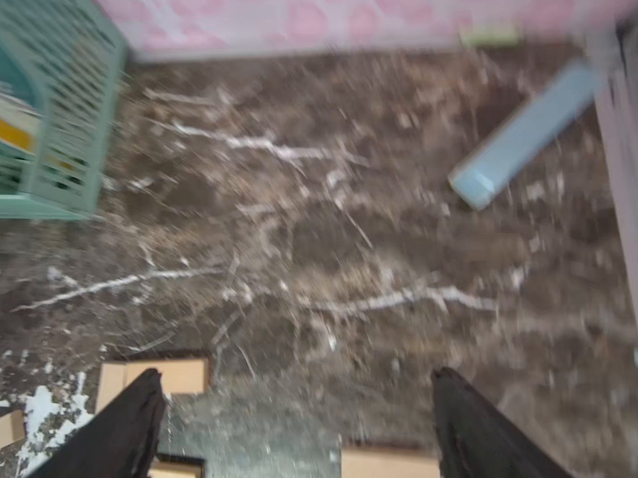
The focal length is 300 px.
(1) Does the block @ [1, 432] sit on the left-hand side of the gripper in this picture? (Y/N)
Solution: Y
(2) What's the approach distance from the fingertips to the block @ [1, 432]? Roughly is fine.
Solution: Estimated 0.13 m.
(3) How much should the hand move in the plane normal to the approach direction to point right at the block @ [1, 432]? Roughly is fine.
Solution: Go 0.33 m to the left and 0.26 m down.
